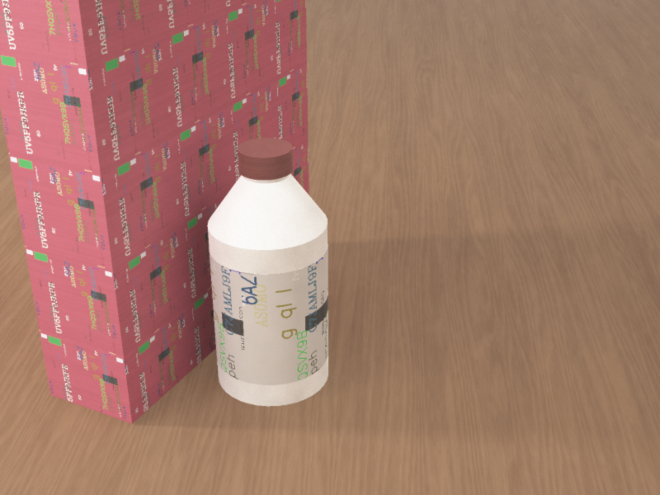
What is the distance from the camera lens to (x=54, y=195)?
48.5 cm

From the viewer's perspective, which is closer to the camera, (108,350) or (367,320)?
(108,350)

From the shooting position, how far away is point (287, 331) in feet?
1.730

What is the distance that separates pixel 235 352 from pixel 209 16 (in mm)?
190

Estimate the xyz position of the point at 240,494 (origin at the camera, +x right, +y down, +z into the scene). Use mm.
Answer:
(-46, 127, 483)

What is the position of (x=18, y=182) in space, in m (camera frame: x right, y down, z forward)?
(-0.164, -0.034, 0.493)

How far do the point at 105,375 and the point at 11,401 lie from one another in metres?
0.071

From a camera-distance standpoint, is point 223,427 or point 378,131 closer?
point 223,427

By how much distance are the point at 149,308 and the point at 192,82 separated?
0.128 m

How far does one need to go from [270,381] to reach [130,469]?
0.092 meters

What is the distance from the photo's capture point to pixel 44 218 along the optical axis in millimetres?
495

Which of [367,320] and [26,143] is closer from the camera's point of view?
[26,143]

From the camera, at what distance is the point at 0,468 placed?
502 mm

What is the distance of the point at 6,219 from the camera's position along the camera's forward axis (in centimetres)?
77.5

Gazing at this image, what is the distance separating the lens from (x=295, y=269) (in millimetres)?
512

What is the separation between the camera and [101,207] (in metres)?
0.472

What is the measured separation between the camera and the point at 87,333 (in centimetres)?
51.9
